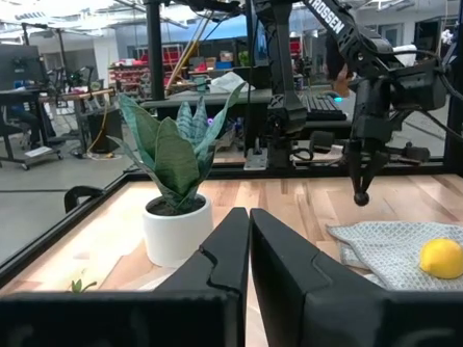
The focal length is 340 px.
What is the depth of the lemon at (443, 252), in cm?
36.7
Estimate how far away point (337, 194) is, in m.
0.619
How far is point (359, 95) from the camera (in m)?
0.528
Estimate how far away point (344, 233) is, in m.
0.474
